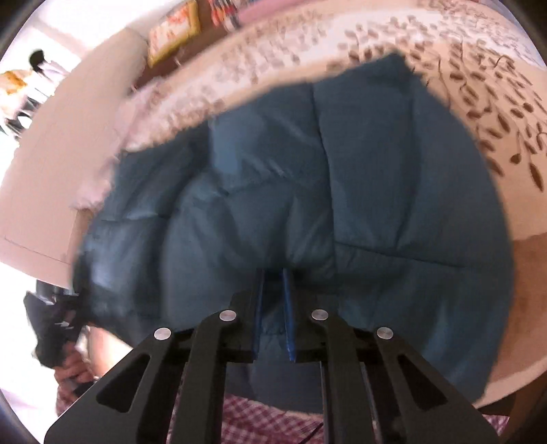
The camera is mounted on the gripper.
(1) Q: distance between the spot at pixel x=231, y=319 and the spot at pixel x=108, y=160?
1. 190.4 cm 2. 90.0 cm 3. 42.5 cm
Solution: 2.
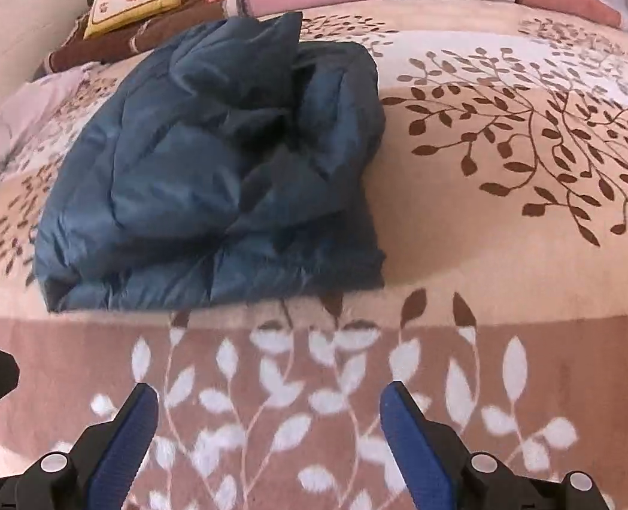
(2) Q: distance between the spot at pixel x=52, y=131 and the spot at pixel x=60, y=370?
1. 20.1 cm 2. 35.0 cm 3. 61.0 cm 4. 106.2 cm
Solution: 3.
